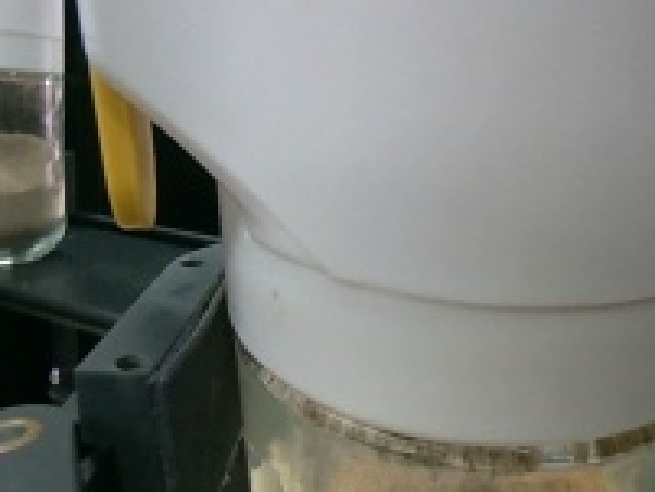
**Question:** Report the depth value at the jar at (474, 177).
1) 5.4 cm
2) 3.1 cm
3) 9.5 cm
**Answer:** 1) 5.4 cm

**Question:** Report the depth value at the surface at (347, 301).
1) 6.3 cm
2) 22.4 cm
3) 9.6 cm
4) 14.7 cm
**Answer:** 1) 6.3 cm

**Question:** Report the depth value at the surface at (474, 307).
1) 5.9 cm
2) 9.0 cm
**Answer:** 1) 5.9 cm

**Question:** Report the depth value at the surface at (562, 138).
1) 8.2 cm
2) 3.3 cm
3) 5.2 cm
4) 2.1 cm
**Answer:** 3) 5.2 cm

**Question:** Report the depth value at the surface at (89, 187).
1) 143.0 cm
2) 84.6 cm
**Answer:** 1) 143.0 cm

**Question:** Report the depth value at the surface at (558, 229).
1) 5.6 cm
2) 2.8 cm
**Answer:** 1) 5.6 cm

